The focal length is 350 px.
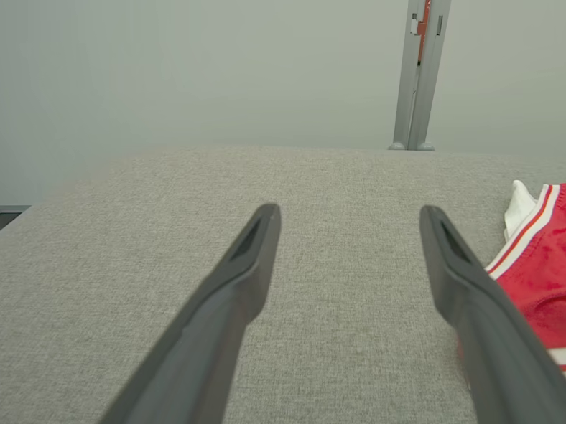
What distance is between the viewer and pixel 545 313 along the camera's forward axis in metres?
0.173

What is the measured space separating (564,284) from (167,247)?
28.3cm

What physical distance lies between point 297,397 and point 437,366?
8.1cm

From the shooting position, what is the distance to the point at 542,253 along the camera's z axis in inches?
8.41

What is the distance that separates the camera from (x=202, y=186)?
14.79 inches

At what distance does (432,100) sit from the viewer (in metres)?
0.689

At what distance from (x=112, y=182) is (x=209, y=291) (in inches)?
14.77

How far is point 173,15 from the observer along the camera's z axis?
2.169 feet

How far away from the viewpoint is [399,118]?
0.722 metres

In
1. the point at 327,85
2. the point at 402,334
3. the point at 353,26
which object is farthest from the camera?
the point at 327,85

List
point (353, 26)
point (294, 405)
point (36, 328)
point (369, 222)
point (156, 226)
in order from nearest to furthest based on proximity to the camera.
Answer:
point (294, 405), point (36, 328), point (369, 222), point (156, 226), point (353, 26)

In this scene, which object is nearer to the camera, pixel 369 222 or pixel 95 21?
pixel 369 222

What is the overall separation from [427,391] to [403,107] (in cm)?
64.1

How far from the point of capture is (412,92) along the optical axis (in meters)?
0.688

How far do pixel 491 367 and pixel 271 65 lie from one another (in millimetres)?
710

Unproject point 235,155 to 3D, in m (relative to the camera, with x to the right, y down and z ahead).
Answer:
(-0.058, -0.071, 0.445)

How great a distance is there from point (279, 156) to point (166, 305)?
0.241 meters

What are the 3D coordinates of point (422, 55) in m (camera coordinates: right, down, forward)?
(0.273, -0.310, 0.645)

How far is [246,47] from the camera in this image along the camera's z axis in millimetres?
678

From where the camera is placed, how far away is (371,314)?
0.224 m

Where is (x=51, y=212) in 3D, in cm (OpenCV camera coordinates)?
(-22.5, 0.0, 37.6)

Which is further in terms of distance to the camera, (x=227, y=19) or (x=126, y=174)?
(x=227, y=19)

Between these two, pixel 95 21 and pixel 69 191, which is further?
pixel 95 21
